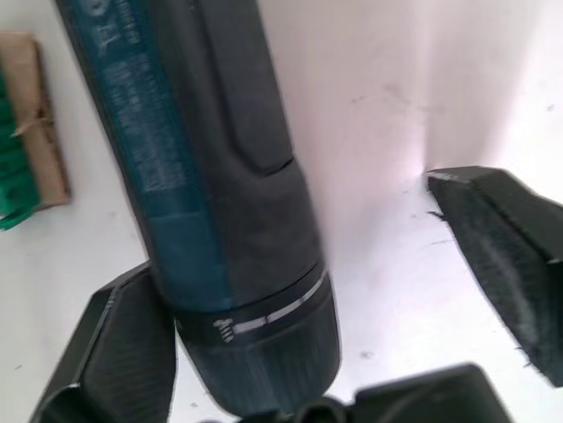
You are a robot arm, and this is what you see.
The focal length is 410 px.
What's the distance from my viewpoint to the spot at (75, 4)? Reply in plain English. It's 7.1cm away.
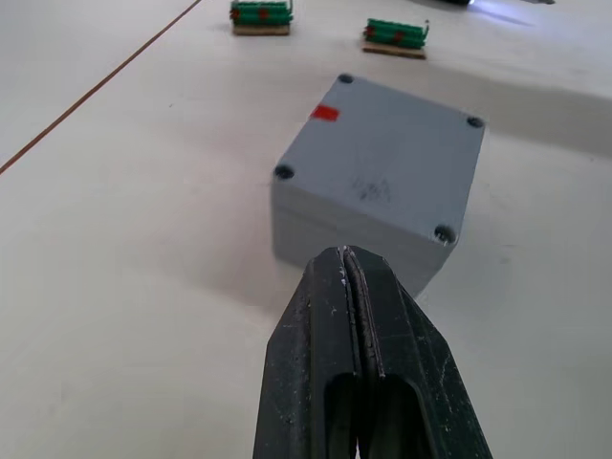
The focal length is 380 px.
What's the distance from my viewpoint to the spot at (428, 338)? Reply in plain English. It's 6.5cm away.
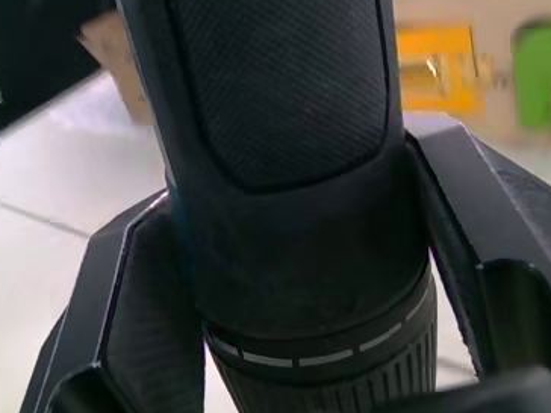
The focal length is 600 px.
What's the distance from my viewpoint to the spot at (341, 135)? Reply in plain English. It's 7.0cm away.
